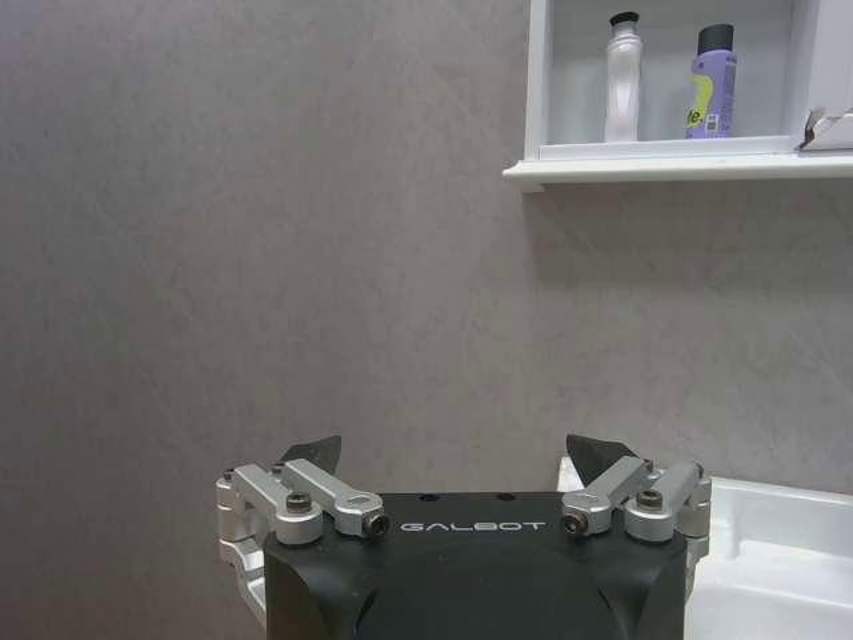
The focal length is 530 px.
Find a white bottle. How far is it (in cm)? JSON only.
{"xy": [627, 46], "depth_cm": 58.2}
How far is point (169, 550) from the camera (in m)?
1.03
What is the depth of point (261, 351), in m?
0.90
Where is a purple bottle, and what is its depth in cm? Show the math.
Position in the image: (709, 119)
Edges: (694, 80), (734, 83)
Size in pixels = sqrt((734 - 694)^2 + (83 - 80)^2) = 40 px
Real size ≈ 4.0 cm
Depth = focal length * real size / size in pixels = 530 * 4.0 / 40 = 53.0 cm
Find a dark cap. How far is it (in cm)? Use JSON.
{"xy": [717, 36], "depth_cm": 55.0}
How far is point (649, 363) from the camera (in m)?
0.69
